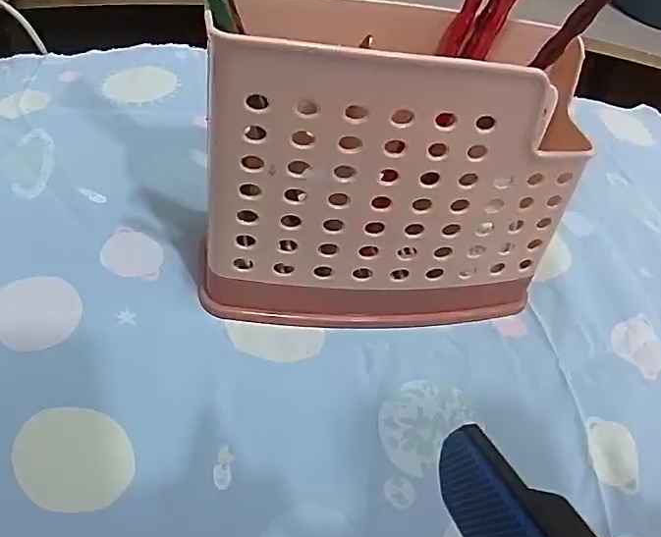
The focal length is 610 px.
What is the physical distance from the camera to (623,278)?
37.0cm

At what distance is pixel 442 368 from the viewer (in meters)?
0.299

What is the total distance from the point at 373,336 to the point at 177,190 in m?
0.151

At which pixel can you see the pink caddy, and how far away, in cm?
[386, 198], 26.5 cm

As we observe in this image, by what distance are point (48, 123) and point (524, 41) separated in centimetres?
32.2

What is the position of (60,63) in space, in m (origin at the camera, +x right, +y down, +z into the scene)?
(-0.232, -0.184, 0.474)

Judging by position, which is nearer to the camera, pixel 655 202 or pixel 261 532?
pixel 261 532

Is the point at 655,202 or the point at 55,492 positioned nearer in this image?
the point at 55,492

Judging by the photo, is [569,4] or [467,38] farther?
[569,4]

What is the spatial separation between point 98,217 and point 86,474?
0.162m

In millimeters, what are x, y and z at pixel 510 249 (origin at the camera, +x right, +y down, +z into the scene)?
(94, -9, 303)

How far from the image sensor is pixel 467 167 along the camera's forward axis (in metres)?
0.255

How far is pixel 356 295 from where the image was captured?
30.0cm

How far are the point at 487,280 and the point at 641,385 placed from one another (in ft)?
0.374

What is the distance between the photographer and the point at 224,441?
0.253 m

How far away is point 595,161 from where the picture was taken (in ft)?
1.541

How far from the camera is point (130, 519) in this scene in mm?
219

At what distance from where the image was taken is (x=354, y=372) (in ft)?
0.948
